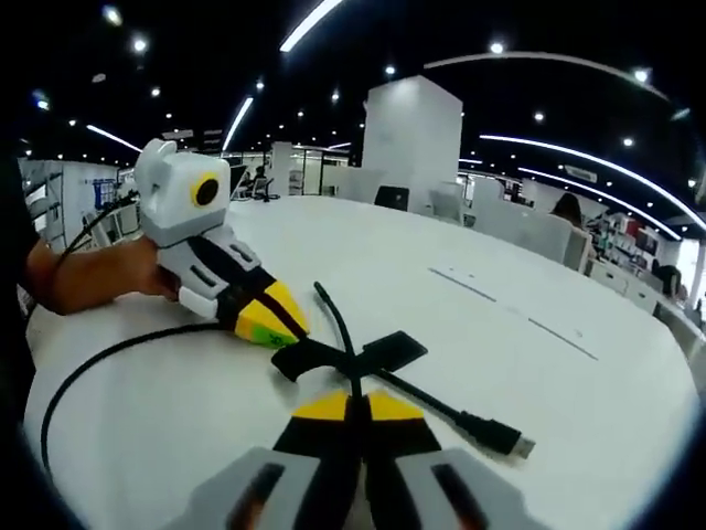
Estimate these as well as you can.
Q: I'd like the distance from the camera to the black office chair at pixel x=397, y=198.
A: around 2.600m
